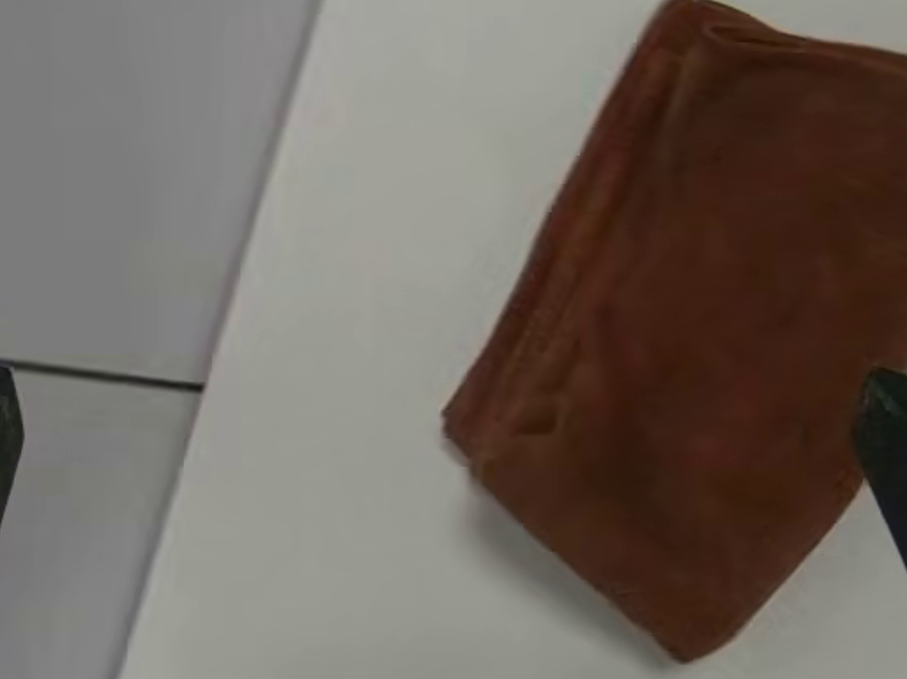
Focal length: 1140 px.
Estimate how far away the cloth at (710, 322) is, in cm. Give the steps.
Actual span ≈ 15.6 cm
Endpoints: (559, 555), (888, 51)
Apparent span = √((888 - 559)² + (555 - 51)²) = 602 px
Distance from the camera = focal length × actual span / apparent span = 1140 × 15.6 / 602 = 29.5 cm
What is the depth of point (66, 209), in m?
0.41
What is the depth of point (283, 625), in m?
0.40
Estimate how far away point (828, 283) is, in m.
0.28
